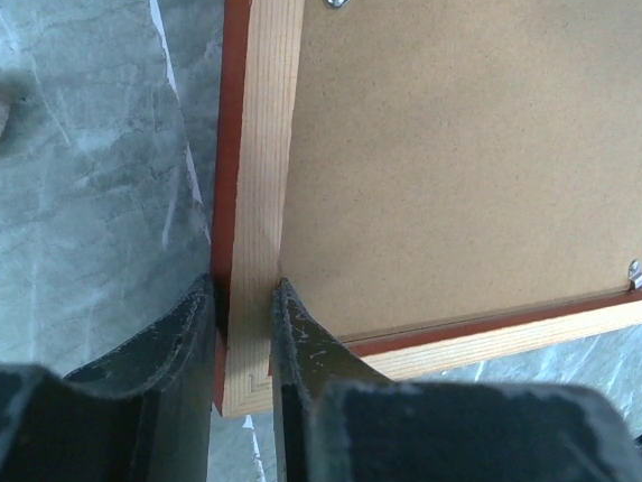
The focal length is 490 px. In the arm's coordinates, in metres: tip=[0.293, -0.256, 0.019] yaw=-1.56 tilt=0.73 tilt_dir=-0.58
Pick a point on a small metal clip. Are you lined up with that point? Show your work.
Small metal clip: pixel (636, 276)
Going straight down, the gripper lands at: (241, 280)
Gap right in the picture ≈ 0.211 m
Gap up in the picture ≈ -0.031 m
Picture right, in the arm's axes = (cos(yaw), sin(yaw)) = (cos(-1.56), sin(-1.56)) = (0.011, -1.000)
Picture up, in the arm's axes = (-sin(yaw), cos(yaw)) = (1.000, 0.011)
Move = gap right × picture right + gap up × picture up = 0.211 × (0.011, -1.000) + (-0.031) × (1.000, 0.011) = (-0.029, -0.211) m
Target = tip + move = (0.293, -0.256) + (-0.029, -0.211) = (0.264, -0.467) m
Length of the move = √((-0.029)² + (-0.211)²) = 0.213 m
Lined up (within 0.02 m)? 0.213 ≥ 0.02, so no
